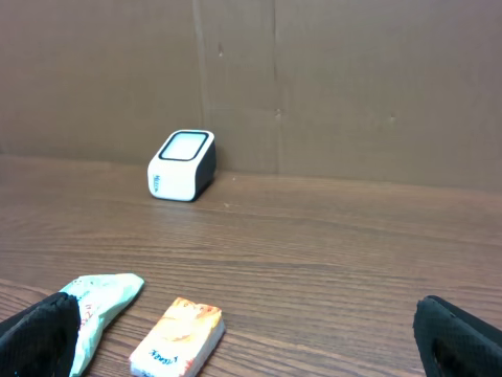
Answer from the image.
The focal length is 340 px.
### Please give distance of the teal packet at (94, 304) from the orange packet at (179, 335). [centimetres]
9.9 cm

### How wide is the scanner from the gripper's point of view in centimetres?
11.8 cm

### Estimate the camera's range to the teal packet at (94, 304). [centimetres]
32.5 cm

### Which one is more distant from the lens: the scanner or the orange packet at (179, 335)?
The scanner

